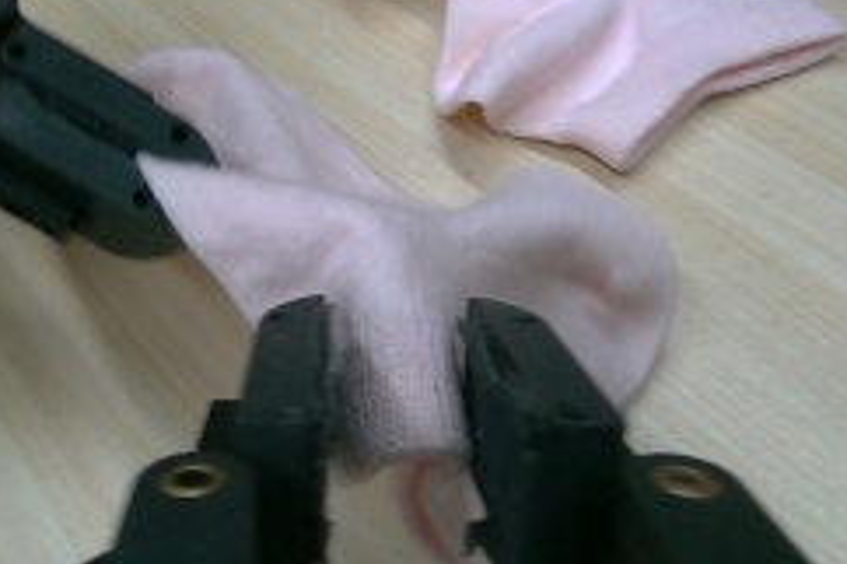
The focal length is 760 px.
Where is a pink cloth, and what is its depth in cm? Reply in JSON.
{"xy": [628, 8], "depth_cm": 18.0}
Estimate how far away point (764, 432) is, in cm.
13.8
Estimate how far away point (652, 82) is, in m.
0.169
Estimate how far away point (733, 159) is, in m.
0.165
